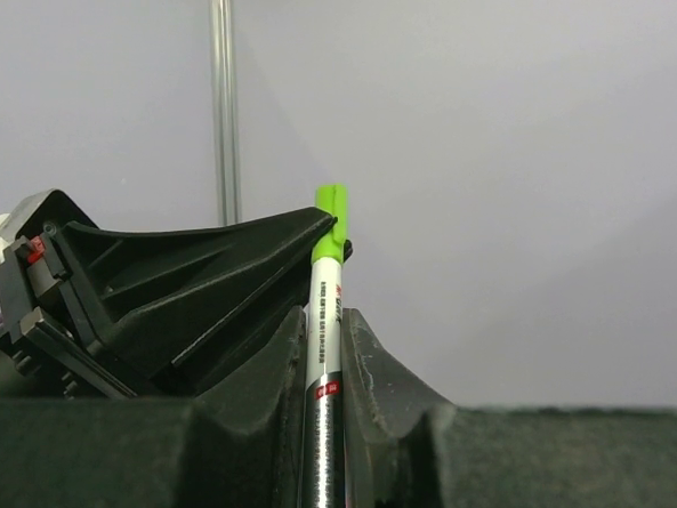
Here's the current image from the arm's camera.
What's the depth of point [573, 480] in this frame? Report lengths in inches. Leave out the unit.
1.2
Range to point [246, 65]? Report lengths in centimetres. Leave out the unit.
87.3
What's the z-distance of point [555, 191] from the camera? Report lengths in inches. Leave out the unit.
26.0
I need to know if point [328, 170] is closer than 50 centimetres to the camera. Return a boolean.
False
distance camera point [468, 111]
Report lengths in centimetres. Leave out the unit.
70.2
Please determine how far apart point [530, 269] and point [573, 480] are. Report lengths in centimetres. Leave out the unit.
69.7
